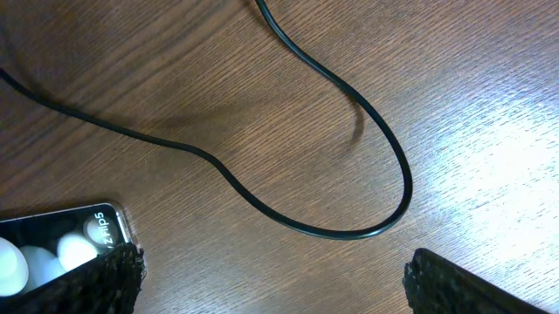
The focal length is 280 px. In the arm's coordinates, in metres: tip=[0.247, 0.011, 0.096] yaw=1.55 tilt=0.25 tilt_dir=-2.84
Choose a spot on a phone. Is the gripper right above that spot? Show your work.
Phone: pixel (51, 241)
Where the gripper would land: (290, 177)
Error right in the image ~ -0.187 m
Error up in the image ~ -0.055 m
Image right, in the arm's axes = (cos(yaw), sin(yaw)) = (cos(1.55), sin(1.55)) = (0.021, 1.000)
Image up, in the arm's axes = (-sin(yaw), cos(yaw)) = (-1.000, 0.021)
Move = error right * image right + error up * image up = -0.187 * (0.021, 1.000) + (-0.055) * (-1.000, 0.021) = (0.051, -0.188) m
Goal = tip + move = (0.247, 0.011) + (0.051, -0.188) = (0.298, -0.177) m
Distance to move = sqrt(0.051**2 + (-0.188)**2) = 0.195 m
Lined up (within 0.02 m)? 0.195 >= 0.02, so no
